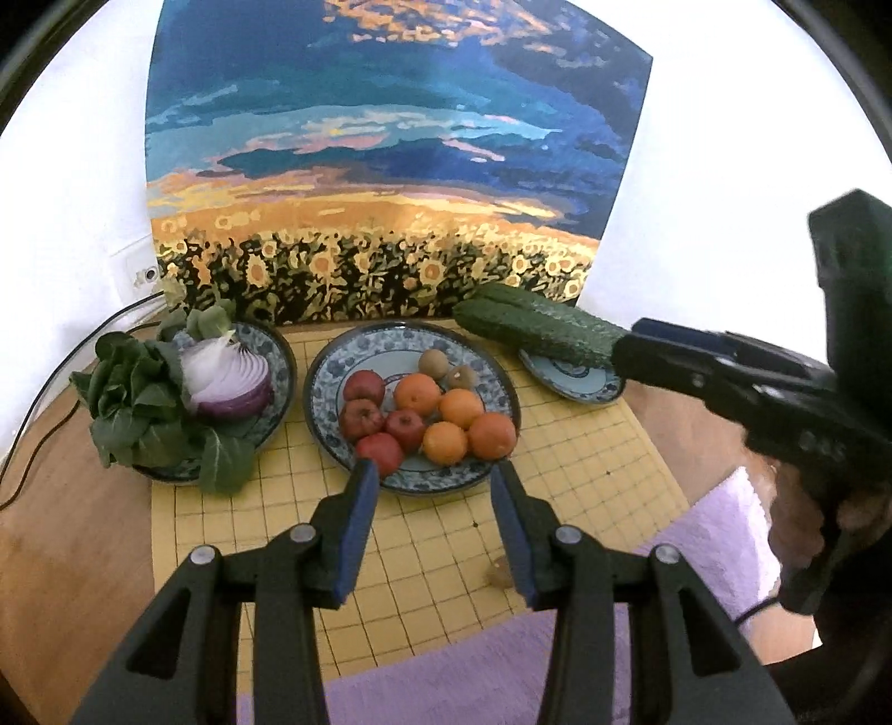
[request] Does dragging the blue patterned fruit plate at (596,386) rightward take it away from the middle of the image?
[reply] Yes.
[request] Reading the photo as a north-up map, which of the red apple at (360,419) or the sunflower painting at (345,159) would you reach first when walking in from its southern edge?
[reply] The red apple.
[request] If I add a logo on one half, which half keeps it off the blue patterned fruit plate at (596,386), right or left?
[reply] Left.
